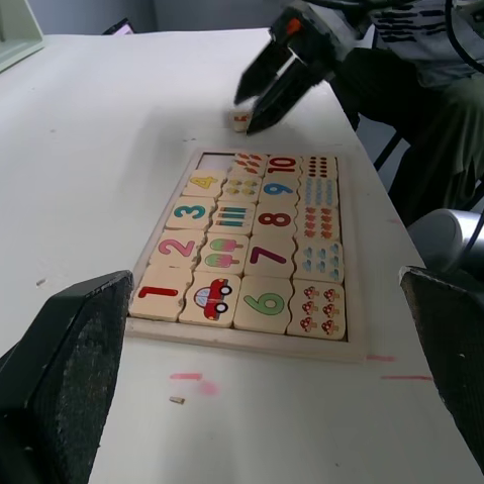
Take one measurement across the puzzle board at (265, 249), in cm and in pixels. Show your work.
Real size ≈ 12.9 cm
Opposite edges: (150, 238), (357, 259)
Size in pixels = √((357 − 150)² + (259 − 238)²) = 208 px
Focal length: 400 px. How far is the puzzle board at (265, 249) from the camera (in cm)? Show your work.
Depth = focal length × real size ÷ size in pixels = 400 × 12.9 ÷ 208 = 24.8 cm
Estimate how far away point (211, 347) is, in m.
0.193
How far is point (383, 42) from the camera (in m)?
1.057
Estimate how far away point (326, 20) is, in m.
0.315
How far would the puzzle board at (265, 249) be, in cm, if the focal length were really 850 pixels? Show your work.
Depth = focal length × real size ÷ size in pixels = 850 × 12.9 ÷ 208 = 52.7 cm
